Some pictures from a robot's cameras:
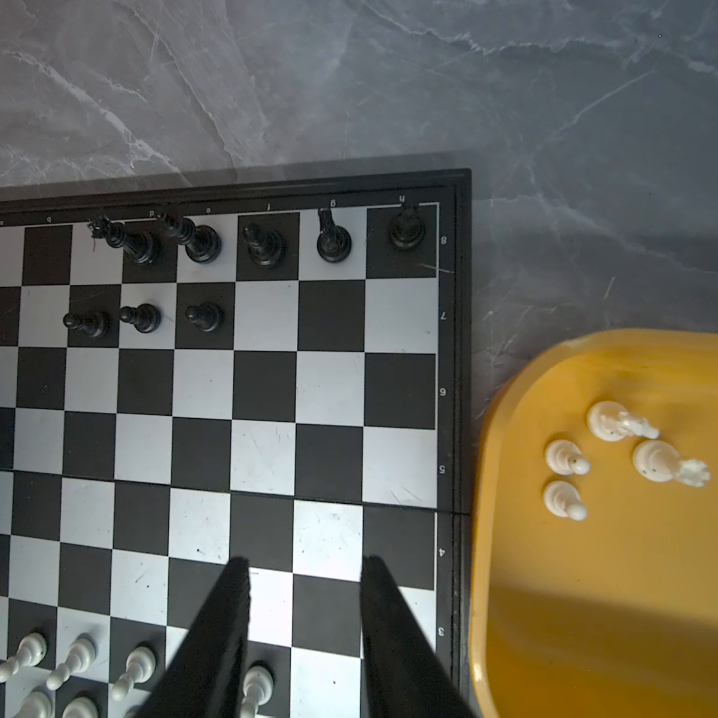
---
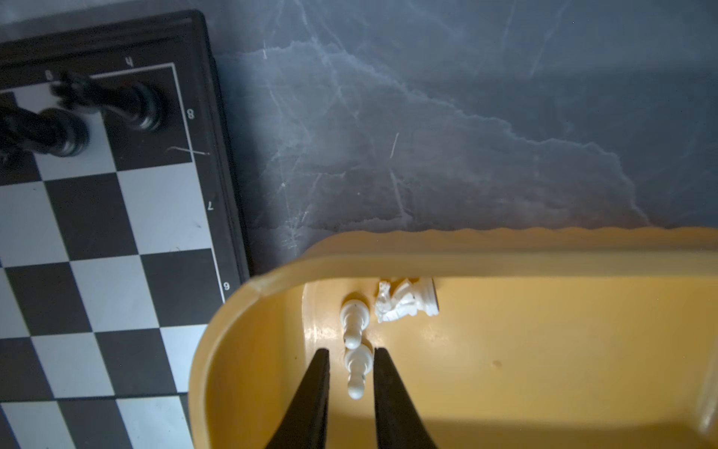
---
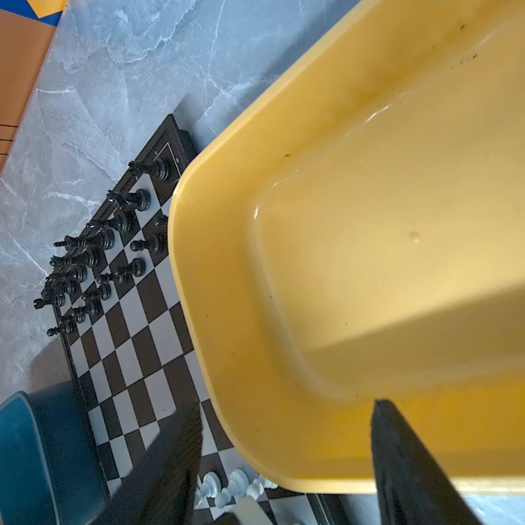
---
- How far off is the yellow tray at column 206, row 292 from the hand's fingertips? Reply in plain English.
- It measures 13.7 cm.
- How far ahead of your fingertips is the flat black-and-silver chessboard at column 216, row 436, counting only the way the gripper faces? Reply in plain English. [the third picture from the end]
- Close to 11.7 cm.
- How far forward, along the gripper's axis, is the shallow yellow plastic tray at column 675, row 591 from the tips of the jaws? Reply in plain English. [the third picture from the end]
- Approximately 5.8 cm.
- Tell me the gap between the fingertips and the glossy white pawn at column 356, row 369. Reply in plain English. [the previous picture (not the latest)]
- The fingertips are 3.7 cm from the glossy white pawn at column 356, row 369.
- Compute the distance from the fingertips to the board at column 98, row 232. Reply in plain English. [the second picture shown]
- Approximately 12.4 cm.
